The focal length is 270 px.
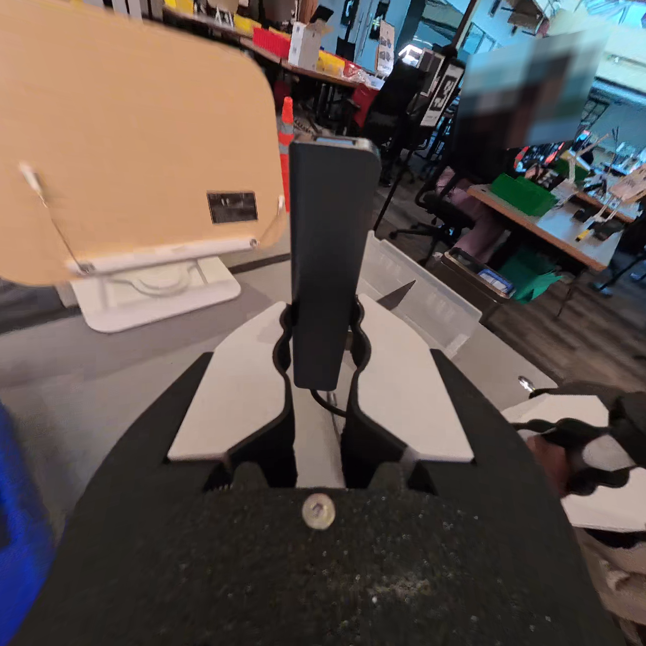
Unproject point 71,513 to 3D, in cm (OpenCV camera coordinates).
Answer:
(-23.2, 17.6, 25.0)

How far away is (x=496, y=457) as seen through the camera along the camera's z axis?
62 mm

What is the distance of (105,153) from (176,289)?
0.694ft

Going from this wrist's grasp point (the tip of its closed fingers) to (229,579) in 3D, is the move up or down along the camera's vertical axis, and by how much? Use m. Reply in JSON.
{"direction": "down", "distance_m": 0.049}

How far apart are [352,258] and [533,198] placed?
5.987ft

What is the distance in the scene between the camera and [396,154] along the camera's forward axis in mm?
3077

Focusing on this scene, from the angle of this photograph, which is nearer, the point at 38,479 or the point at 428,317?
the point at 38,479

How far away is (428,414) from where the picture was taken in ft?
0.233

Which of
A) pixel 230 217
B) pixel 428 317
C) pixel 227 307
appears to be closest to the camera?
pixel 230 217

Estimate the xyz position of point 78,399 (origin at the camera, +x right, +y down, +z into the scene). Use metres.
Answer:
(-0.282, 0.089, 0.312)

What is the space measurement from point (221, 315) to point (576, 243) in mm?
1755

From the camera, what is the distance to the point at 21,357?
0.325 m

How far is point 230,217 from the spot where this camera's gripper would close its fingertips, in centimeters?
29.9

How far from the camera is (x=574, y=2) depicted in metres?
4.207

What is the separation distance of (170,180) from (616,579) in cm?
64.9

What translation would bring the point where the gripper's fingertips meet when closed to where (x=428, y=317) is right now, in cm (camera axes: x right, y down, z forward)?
(22.1, -0.2, 42.0)

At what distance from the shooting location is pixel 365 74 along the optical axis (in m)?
2.581

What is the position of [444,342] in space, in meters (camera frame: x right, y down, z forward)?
(0.250, 0.039, 0.556)

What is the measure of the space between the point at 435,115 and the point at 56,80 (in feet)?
6.055

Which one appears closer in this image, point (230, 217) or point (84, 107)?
point (84, 107)

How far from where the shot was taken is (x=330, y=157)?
0.079 meters

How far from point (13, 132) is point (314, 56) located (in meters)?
2.770

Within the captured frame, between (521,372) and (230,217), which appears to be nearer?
(230,217)

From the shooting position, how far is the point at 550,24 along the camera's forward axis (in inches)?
174.79

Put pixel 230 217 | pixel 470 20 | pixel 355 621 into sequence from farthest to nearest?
pixel 470 20 → pixel 230 217 → pixel 355 621

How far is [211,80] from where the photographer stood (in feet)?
1.053

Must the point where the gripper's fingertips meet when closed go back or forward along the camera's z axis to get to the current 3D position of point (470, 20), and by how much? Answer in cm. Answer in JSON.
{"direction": "forward", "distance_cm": 453.4}
